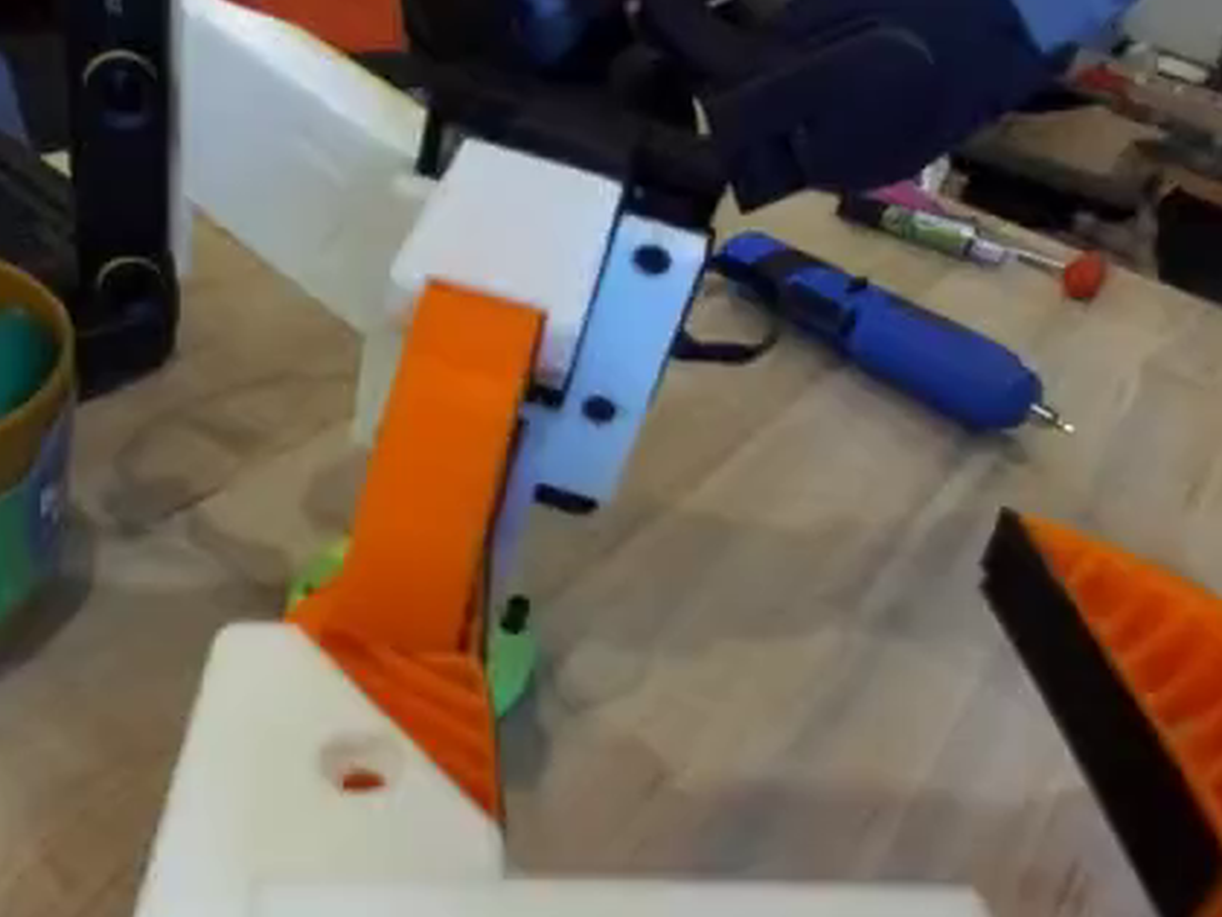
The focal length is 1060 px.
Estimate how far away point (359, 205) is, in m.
0.255
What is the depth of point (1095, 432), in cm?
61.2
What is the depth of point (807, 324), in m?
0.634
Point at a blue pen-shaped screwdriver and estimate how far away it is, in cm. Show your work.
Position in the image: (903, 344)
Edge pixels: (877, 374), (913, 308)
Apparent size = sqrt((913 - 877)^2 + (374 - 308)^2) = 75 px
Actual size ≈ 4.2 cm
Depth = focal length * actual size / apparent size = 1060 * 4.2 / 75 = 59.4 cm
